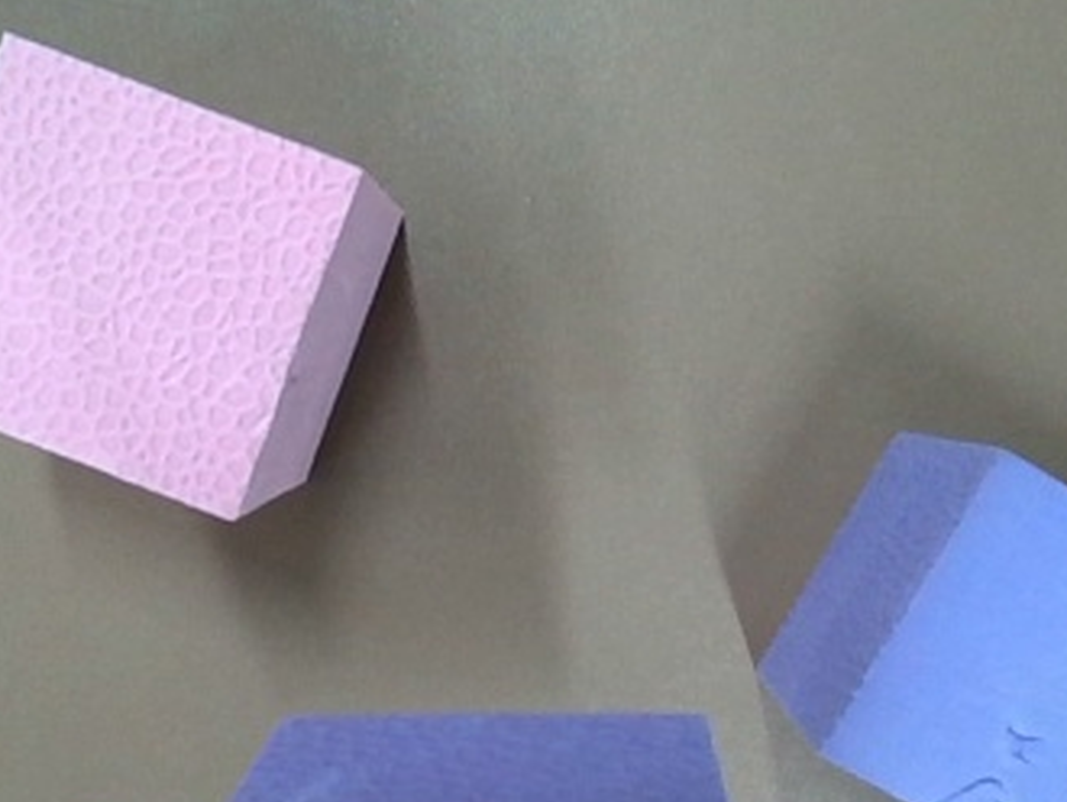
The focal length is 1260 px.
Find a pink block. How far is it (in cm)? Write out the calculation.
Pixel: (153, 276)
Edges: (77, 458), (209, 114)
Size in pixels = sqrt((209 - 77)^2 + (458 - 114)^2) = 368 px
Actual size: about 5.9 cm
Distance = focal length * actual size / size in pixels = 1260 * 5.9 / 368 = 20.2 cm
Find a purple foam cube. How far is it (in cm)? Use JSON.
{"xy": [994, 648], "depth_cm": 21.3}
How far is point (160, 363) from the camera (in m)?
0.201
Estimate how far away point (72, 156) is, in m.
0.197
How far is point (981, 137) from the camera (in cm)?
26.0
